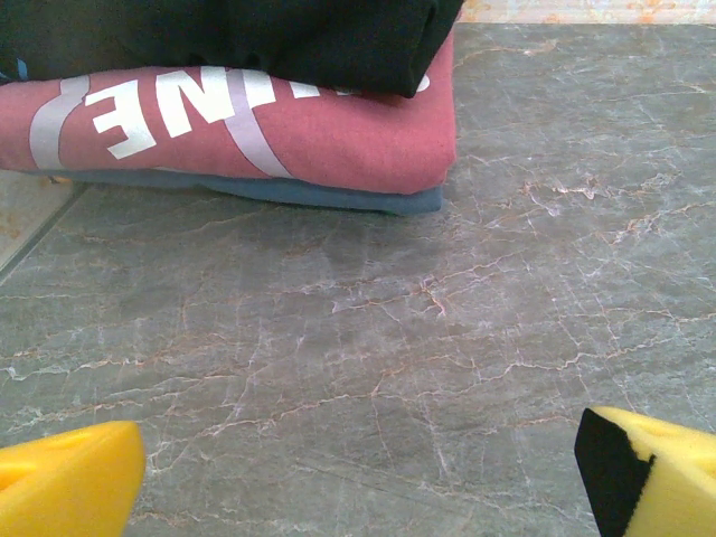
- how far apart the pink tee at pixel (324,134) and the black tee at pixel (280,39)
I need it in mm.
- 37 mm
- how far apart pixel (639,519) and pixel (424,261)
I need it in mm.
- 149 mm
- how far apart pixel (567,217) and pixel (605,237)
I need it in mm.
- 20 mm
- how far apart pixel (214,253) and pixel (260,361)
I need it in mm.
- 73 mm
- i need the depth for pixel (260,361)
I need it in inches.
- 7.4 in
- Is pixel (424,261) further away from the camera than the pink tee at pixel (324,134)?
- yep
